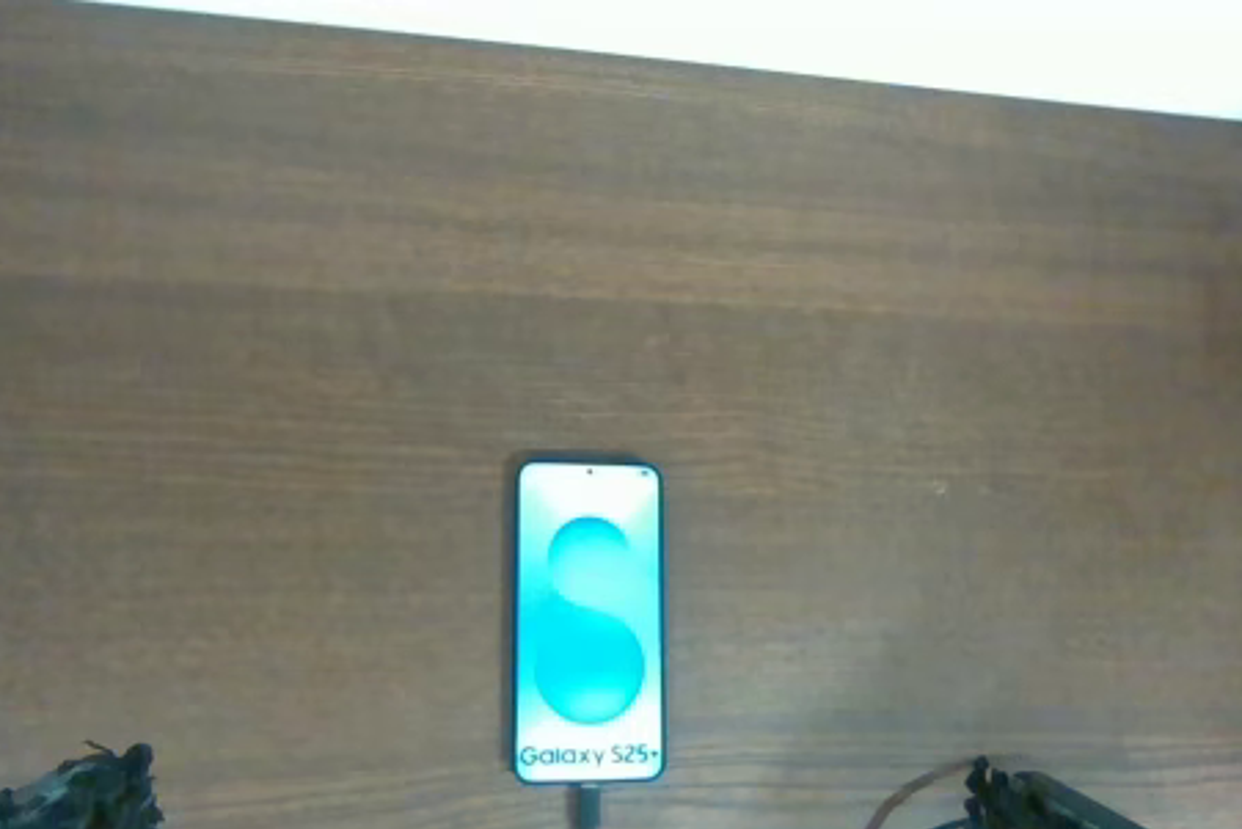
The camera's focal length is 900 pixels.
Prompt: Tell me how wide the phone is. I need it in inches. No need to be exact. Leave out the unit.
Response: 3

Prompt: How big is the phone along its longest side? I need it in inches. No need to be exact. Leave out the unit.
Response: 6

